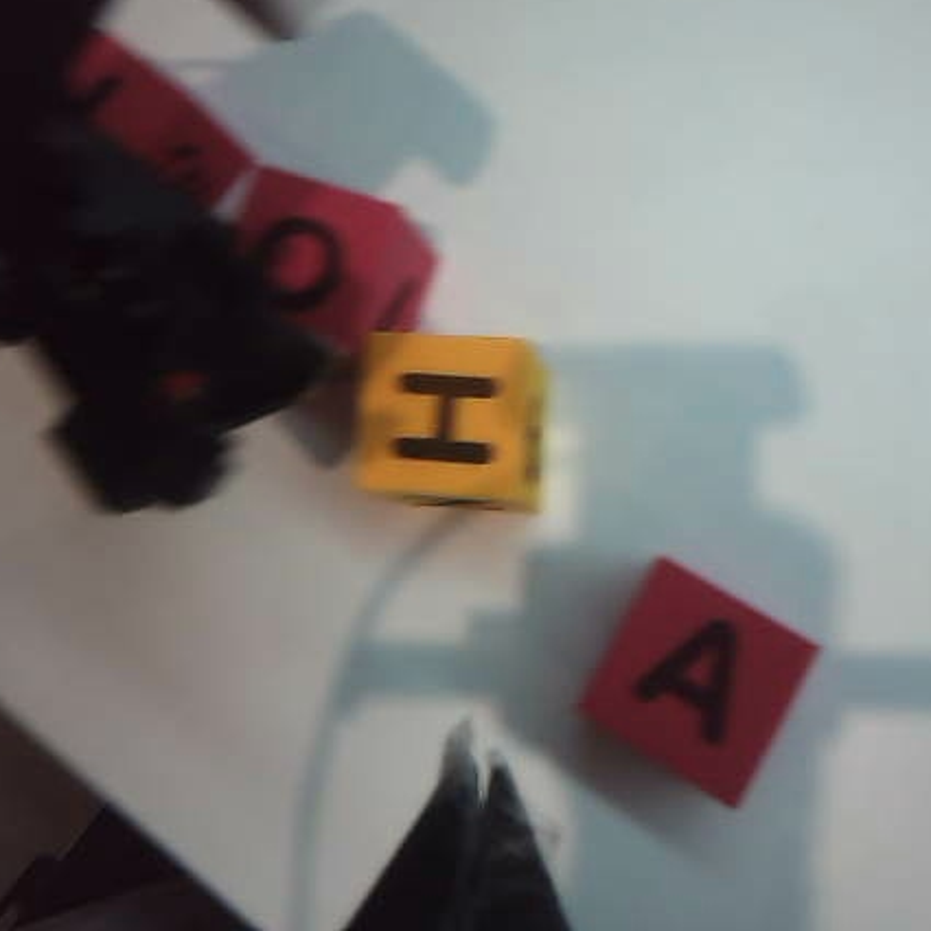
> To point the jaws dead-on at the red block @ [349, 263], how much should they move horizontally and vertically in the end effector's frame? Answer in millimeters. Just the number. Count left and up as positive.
(66, -44)
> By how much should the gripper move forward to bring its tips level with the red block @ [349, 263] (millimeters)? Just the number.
224
